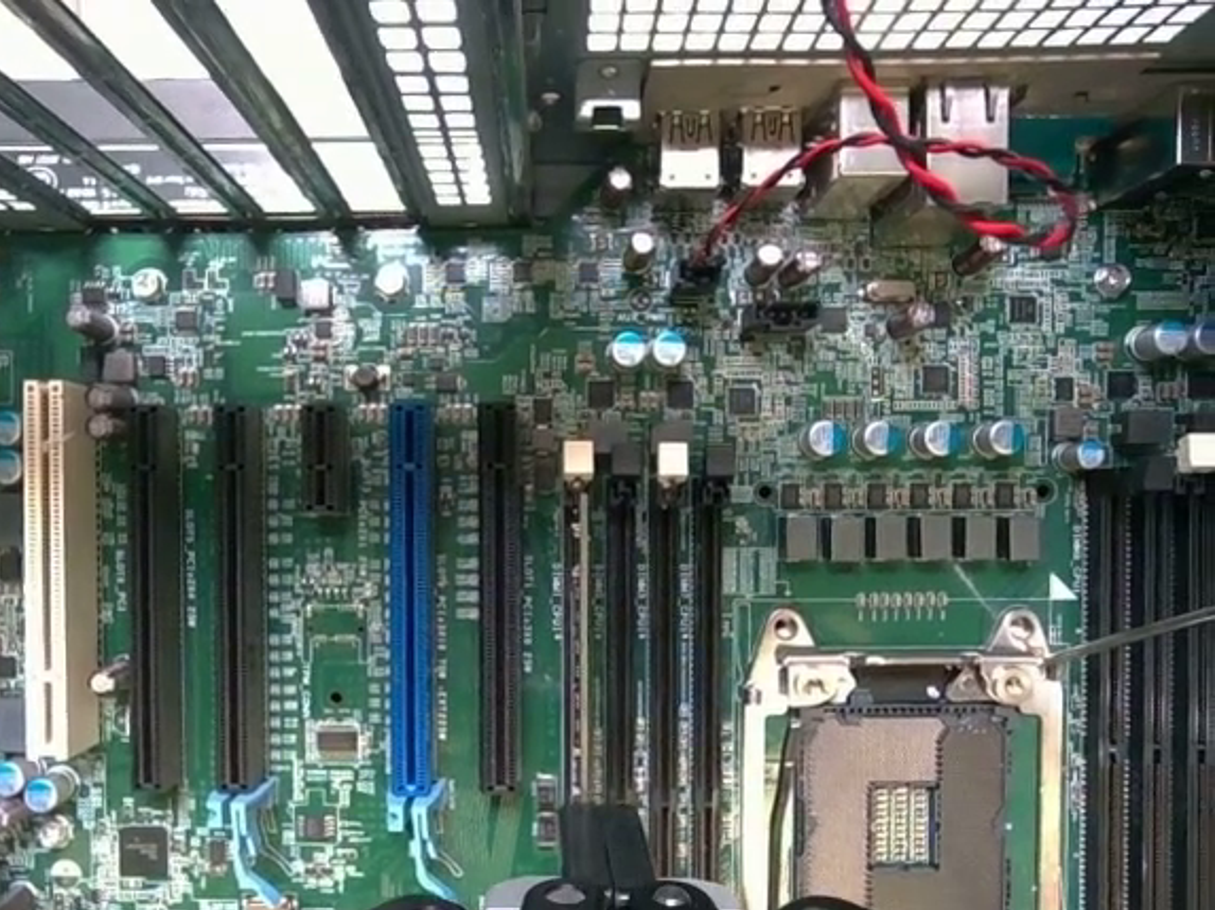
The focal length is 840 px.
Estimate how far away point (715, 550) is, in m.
0.196
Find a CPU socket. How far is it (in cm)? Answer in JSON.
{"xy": [906, 796], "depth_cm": 19.8}
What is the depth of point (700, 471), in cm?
19.7
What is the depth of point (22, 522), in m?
0.196
